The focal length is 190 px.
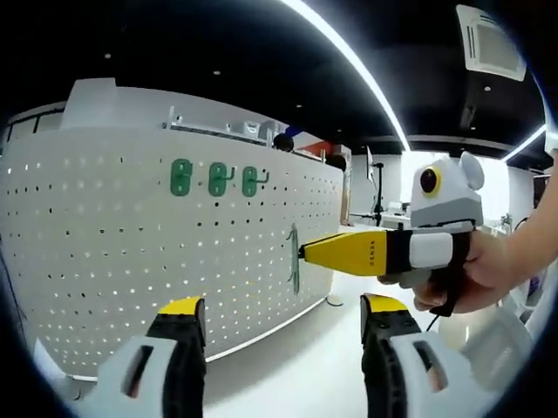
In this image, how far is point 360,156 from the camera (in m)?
5.015

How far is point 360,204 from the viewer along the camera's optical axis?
195.04 inches

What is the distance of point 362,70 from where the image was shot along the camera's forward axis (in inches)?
62.59

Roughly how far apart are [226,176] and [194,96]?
2.940 metres

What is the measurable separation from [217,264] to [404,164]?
5.884m

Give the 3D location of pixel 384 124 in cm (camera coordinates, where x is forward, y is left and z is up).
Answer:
(337.5, -236.3, 202.3)

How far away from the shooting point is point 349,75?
2050 mm

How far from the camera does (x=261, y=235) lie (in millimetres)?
297

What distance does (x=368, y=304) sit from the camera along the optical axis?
0.306 feet

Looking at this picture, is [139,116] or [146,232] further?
[139,116]

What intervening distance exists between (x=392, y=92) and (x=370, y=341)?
11.759 feet

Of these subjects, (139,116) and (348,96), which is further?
(348,96)

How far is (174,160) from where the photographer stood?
0.185 metres

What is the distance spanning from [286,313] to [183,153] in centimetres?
37.4

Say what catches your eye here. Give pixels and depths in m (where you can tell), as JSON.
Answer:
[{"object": "white pegboard", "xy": [131, 262], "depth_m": 0.157}, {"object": "green hook", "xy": [293, 259]}]

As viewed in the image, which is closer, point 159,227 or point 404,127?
point 159,227

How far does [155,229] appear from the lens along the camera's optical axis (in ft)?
0.587

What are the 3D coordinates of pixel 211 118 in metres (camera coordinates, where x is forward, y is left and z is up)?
(2.497, 1.105, 1.483)
